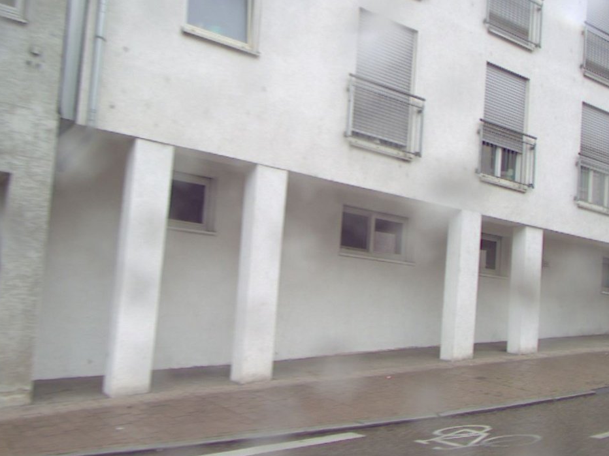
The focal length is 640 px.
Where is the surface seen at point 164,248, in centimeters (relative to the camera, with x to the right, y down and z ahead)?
(-224, 32, 1018)

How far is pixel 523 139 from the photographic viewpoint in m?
13.1

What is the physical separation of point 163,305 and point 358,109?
4.40m

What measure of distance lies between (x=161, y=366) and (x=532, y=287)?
24.9 feet

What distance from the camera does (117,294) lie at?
8086 millimetres

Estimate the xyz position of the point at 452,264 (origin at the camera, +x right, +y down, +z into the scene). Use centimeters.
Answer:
(267, 64, 1184)

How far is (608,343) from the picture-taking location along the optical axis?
13.7 meters

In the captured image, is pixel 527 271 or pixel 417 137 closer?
pixel 417 137

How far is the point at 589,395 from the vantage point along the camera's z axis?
8.69 metres

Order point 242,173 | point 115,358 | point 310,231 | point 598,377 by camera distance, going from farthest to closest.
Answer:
1. point 310,231
2. point 242,173
3. point 598,377
4. point 115,358

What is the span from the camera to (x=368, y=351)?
12.3 m

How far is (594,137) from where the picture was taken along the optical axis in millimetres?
14773

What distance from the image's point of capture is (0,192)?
30.1ft

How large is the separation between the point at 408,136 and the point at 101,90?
5.34 meters

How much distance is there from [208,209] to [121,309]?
3069mm

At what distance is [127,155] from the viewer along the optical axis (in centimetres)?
838

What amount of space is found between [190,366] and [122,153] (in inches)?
143

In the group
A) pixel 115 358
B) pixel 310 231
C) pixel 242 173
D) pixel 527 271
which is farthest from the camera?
pixel 527 271

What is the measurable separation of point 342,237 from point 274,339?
2.50m

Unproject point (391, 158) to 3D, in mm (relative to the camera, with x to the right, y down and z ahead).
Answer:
(1443, -1111, 10952)

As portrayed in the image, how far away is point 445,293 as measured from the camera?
1183cm

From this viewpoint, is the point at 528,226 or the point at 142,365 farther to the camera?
the point at 528,226

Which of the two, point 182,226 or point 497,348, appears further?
point 497,348
